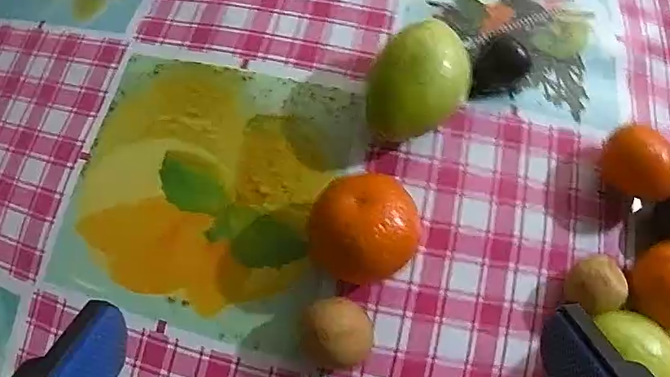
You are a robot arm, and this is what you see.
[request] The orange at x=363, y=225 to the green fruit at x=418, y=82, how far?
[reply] 0.058 m
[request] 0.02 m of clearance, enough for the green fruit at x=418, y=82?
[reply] no
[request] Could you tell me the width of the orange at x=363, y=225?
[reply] 0.038 m
